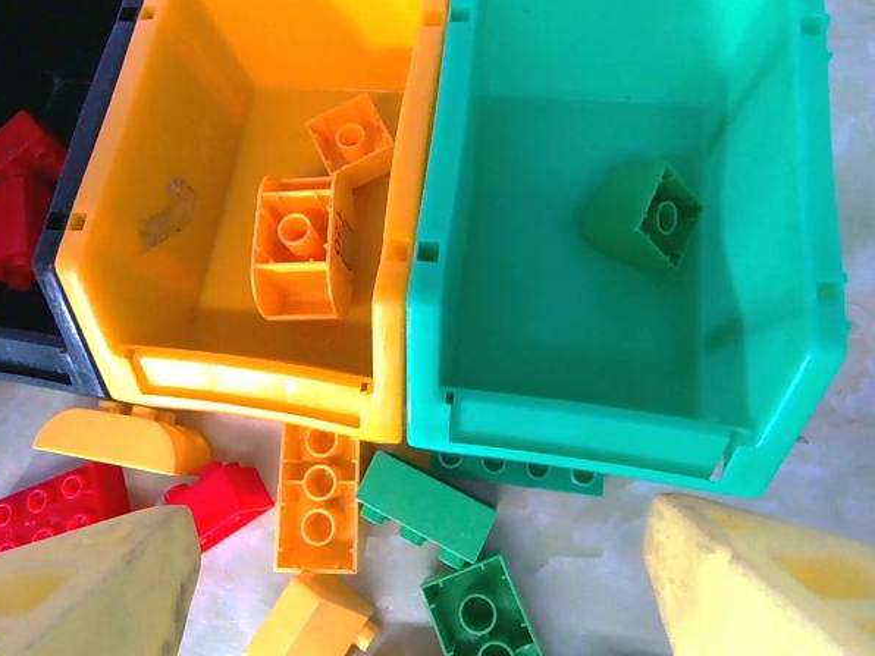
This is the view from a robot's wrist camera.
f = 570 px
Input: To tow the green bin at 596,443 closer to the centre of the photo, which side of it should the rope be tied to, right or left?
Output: left
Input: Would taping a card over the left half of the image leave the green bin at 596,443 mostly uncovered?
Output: yes
